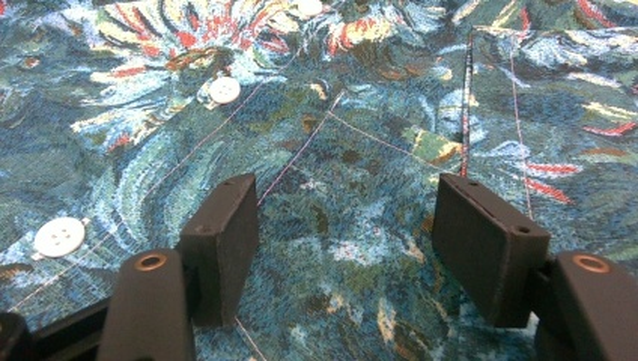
<question>Would a small pan to the right move the white button at pixel (60, 233) closer to the edge of the picture?</question>
<answer>yes</answer>
<question>To tow the white button at pixel (60, 233) closer to the centre of the photo, which side of it should the rope be tied to, left or right?</question>
<answer>right</answer>
